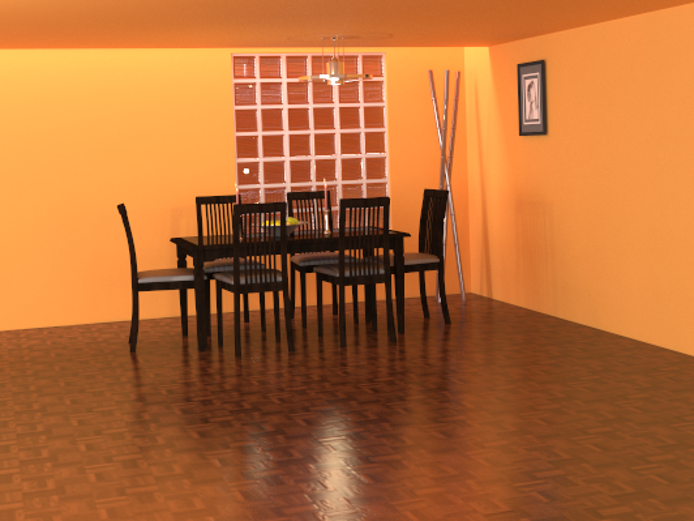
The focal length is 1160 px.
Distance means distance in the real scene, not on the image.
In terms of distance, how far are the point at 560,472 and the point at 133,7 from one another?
8.77 feet

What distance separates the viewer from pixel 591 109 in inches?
253

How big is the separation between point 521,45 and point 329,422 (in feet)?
11.4

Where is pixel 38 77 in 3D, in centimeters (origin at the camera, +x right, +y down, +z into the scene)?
(-193, -115, 729)

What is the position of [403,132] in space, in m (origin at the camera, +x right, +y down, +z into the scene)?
(0.40, -0.89, 8.03)

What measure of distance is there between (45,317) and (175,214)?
1.04 meters

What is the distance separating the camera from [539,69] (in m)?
6.97

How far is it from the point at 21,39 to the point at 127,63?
1.21 m

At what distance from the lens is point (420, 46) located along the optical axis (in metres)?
7.50

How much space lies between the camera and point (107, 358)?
6.24 meters

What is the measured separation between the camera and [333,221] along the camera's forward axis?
7944mm

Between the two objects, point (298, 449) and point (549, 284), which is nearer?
point (298, 449)

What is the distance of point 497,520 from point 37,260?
473 cm

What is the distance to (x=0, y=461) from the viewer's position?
168 inches

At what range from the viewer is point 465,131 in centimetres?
816

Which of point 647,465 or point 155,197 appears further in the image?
point 155,197

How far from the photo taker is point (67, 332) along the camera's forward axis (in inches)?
283

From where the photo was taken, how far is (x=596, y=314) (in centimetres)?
654

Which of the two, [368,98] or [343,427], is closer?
[343,427]

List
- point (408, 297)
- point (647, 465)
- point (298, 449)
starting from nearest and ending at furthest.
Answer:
point (647, 465), point (298, 449), point (408, 297)

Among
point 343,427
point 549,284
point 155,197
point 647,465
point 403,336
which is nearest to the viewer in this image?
point 647,465

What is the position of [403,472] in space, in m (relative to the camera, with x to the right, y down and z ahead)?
(0.19, 0.70, 3.90)

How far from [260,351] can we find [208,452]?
2001 mm
